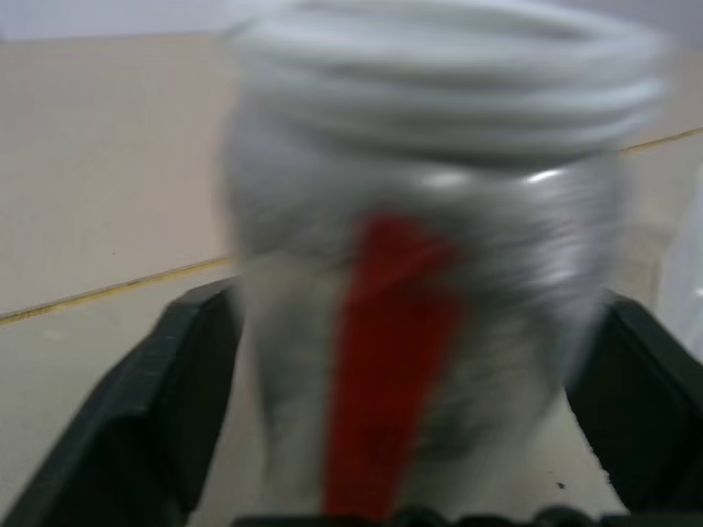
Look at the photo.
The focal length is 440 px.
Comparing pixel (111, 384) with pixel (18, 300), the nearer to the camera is pixel (111, 384).
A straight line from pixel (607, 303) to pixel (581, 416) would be 23 mm long.
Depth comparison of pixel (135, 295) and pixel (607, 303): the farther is pixel (135, 295).
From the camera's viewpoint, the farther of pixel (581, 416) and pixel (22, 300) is pixel (22, 300).
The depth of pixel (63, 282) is 156 mm.
